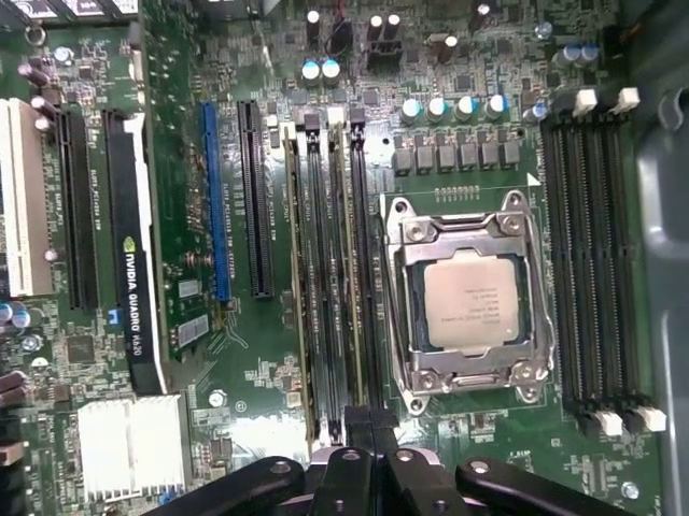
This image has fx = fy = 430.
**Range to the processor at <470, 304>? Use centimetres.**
19.8 cm

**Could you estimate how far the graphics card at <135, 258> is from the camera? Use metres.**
0.130 m

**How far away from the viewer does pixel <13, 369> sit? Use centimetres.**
19.6 cm

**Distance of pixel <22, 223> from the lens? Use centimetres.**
18.3 cm

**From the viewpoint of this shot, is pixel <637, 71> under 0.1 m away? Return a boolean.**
False

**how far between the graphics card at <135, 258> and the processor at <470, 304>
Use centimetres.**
14.2 cm

